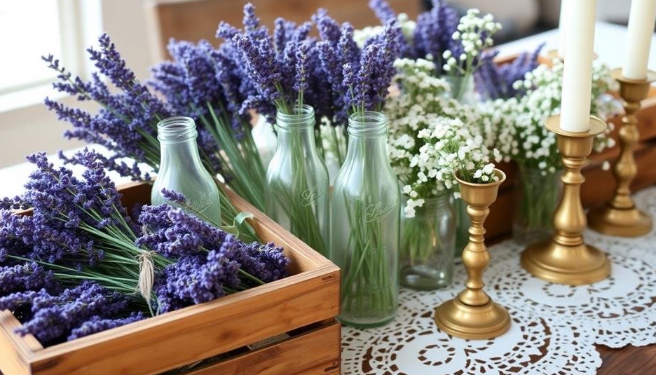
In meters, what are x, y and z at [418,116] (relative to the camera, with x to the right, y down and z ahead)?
(0.13, -0.10, 1.12)

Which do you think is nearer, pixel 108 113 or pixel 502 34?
pixel 108 113

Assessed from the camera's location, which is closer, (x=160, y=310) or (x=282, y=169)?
(x=160, y=310)

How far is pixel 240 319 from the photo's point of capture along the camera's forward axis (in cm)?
87

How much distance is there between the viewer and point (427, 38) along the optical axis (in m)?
1.35

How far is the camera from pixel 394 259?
1074mm

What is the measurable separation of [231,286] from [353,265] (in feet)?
0.72

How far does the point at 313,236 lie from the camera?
43.4 inches

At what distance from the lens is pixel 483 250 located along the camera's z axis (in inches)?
41.3

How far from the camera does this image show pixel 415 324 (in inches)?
43.2

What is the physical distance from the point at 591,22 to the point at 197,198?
571 millimetres

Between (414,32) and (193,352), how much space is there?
76cm

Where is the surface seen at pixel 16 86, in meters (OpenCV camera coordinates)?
(-1.04, -0.34, 2.64)

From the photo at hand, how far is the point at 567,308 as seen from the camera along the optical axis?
3.71 ft

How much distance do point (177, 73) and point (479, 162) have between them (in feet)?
1.63

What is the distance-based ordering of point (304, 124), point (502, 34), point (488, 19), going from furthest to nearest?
point (502, 34)
point (488, 19)
point (304, 124)

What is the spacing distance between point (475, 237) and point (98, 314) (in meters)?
0.49

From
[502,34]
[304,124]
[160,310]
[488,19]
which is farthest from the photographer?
[502,34]

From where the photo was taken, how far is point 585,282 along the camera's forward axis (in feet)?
3.90

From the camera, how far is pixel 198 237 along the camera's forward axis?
34.4 inches

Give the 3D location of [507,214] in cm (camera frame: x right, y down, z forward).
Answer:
(30, 4, 131)

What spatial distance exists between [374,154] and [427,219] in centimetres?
18

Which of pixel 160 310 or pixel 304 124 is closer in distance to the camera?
pixel 160 310
